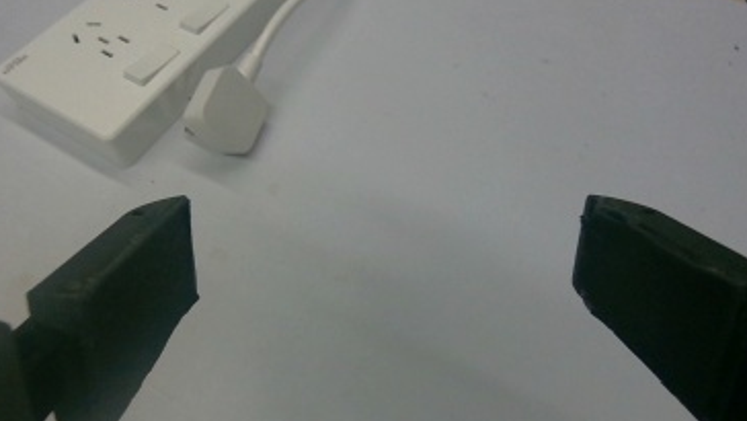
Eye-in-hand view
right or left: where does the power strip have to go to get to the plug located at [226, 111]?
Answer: right
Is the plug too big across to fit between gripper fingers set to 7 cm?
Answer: No
